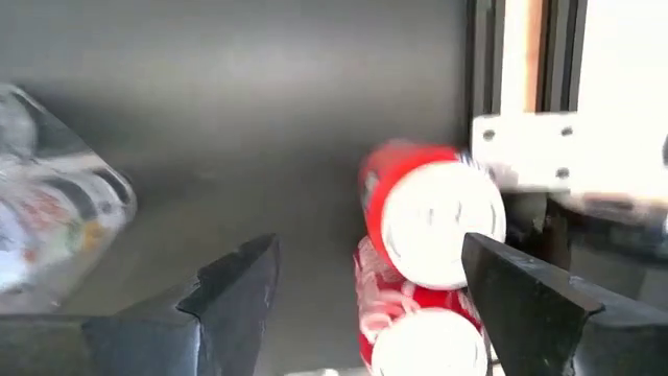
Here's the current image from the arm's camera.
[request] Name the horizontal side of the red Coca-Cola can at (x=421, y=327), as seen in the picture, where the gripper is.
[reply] left
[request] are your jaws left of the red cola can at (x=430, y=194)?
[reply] yes
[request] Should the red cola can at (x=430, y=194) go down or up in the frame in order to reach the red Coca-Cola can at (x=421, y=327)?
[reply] down
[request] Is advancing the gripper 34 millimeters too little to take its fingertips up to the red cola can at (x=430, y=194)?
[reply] yes
